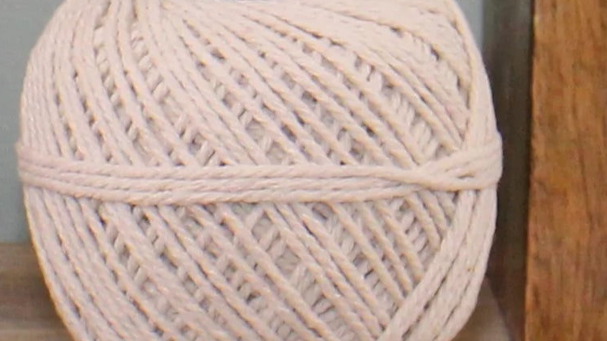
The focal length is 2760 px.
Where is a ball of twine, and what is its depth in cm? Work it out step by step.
Pixel: (260, 176)
Opposite edges: (19, 144), (495, 205)
Span in pixels = √((495 - 19)² + (205 - 144)²) = 480 px
True span ≈ 8.8 cm
Depth = focal length · true span / span in pixels = 2760 · 8.8 / 480 = 50.6 cm
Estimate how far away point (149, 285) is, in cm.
50.6
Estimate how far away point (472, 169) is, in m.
0.512
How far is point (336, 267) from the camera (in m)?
0.500
